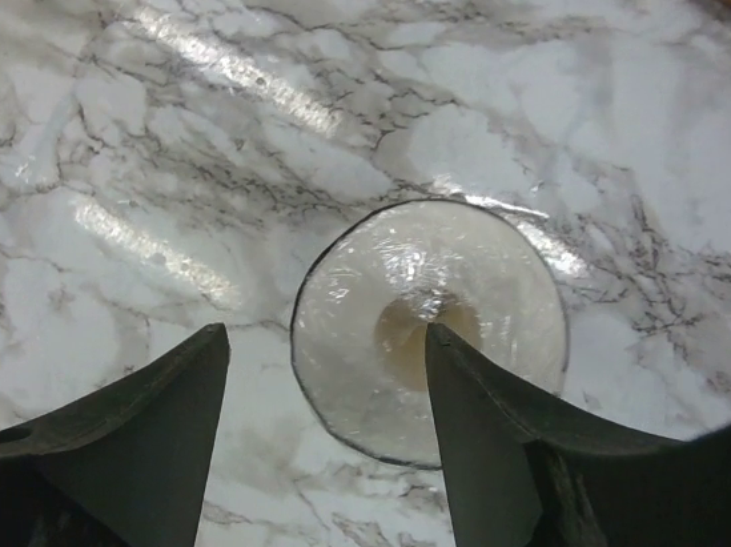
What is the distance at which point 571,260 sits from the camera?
0.944 feet

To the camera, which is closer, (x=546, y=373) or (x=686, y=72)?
(x=546, y=373)

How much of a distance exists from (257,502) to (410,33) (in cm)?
28.3

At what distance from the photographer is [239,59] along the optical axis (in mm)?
276

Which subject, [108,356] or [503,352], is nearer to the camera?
[503,352]

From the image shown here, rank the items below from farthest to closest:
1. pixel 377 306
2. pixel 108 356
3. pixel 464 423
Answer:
pixel 108 356 > pixel 377 306 > pixel 464 423

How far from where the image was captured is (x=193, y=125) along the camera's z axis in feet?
0.926

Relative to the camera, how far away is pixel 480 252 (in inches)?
7.21

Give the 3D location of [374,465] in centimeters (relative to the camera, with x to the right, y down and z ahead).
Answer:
(0.5, 11.3, 31.0)

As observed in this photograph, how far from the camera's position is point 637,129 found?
0.276 m

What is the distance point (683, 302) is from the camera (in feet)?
0.949

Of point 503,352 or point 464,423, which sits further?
point 503,352

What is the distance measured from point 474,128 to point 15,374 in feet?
1.004

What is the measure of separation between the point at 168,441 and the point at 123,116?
240mm

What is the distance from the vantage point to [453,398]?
0.111 meters

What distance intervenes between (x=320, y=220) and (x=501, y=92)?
0.117 m

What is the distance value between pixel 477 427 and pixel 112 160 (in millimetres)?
269

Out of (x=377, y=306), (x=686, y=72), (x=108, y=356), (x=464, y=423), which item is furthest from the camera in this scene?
(x=108, y=356)

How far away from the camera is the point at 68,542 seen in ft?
0.212

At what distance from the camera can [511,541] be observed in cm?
7.4

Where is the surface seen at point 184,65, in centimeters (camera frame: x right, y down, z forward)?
(-9.8, -11.3, 27.7)

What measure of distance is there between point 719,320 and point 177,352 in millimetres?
293

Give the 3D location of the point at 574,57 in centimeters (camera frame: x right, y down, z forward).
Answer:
(10.8, -11.2, 27.1)
